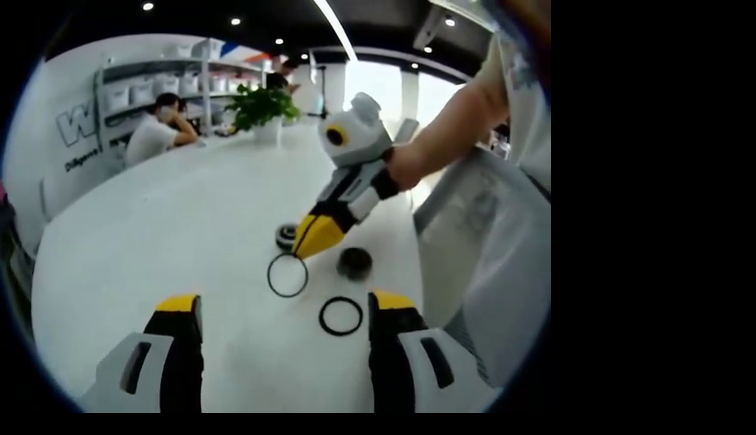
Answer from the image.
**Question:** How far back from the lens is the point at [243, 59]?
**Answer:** 2.798m

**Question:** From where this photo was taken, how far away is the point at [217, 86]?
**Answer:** 2.134m

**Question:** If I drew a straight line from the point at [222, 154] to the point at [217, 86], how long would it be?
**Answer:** 2.276m

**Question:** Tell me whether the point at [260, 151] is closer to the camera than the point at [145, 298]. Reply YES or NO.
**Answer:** NO

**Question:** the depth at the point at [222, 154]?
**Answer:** 0.703m

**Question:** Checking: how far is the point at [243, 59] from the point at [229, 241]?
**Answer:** 4.171m

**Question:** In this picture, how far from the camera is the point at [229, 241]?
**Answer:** 0.261m

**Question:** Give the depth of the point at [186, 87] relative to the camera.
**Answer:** 1.661m

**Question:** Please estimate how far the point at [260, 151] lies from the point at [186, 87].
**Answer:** 1.946m

